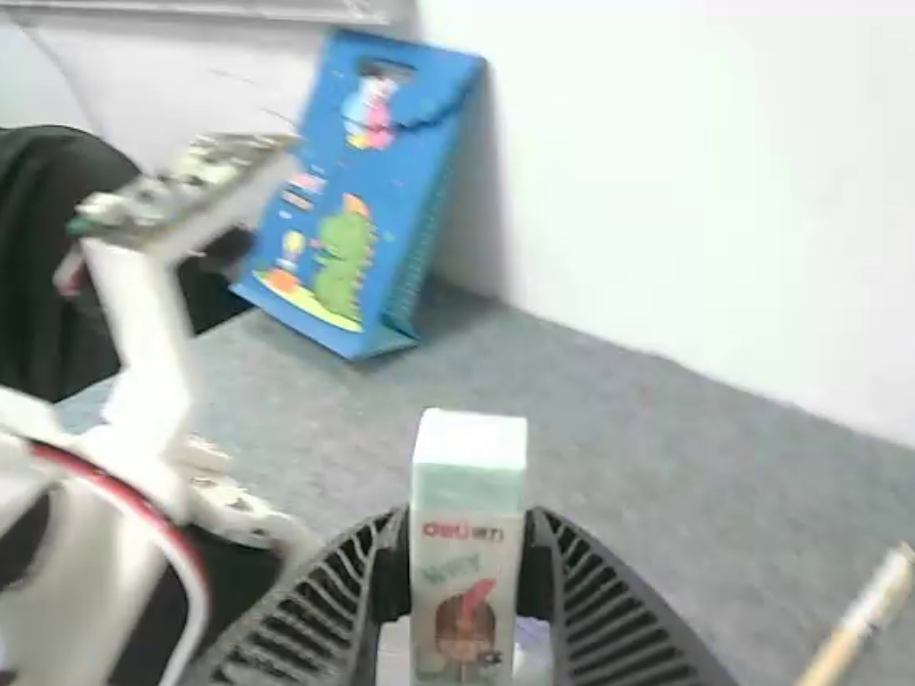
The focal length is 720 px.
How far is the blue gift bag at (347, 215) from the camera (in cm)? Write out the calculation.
Actual size ~ 26.2 cm
Endpoints: (316, 341), (393, 39)
Apparent size = sqrt((393 - 316)**2 + (341 - 39)**2) = 312 px
Distance = focal length * actual size / apparent size = 720 * 26.2 / 312 = 60.5 cm
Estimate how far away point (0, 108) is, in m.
1.297
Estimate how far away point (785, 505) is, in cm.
44.0
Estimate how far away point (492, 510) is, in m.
0.110
